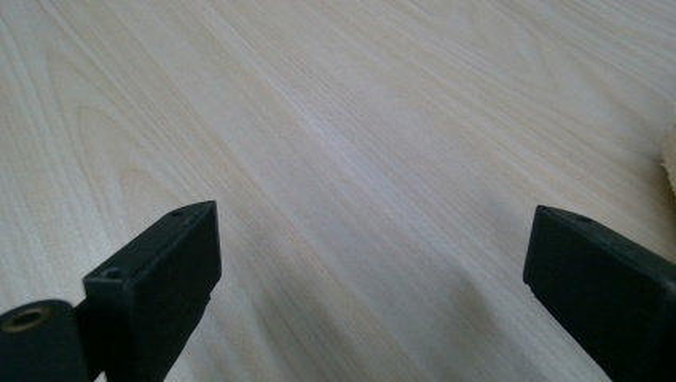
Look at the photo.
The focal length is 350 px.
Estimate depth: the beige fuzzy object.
0.13 m from the camera.
